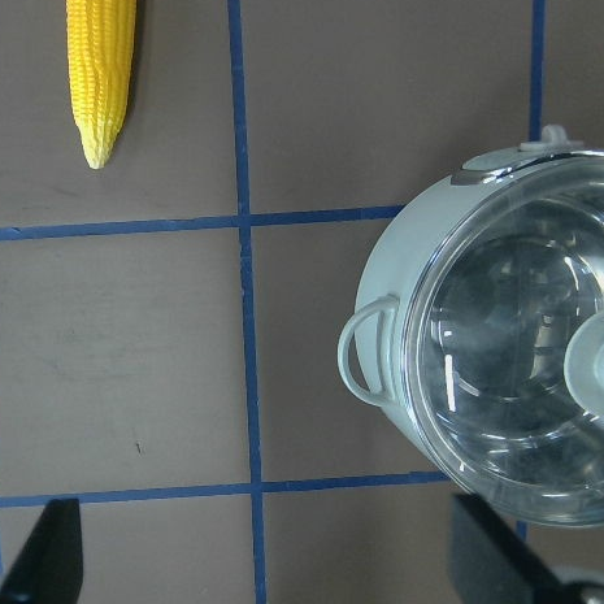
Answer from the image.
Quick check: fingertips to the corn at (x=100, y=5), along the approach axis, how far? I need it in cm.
29.6
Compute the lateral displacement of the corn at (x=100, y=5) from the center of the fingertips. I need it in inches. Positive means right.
-3.7
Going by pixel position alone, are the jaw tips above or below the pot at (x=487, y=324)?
below
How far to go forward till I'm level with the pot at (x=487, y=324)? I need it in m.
0.309
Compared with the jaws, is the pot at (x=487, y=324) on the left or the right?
right
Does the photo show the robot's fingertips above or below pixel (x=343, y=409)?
below
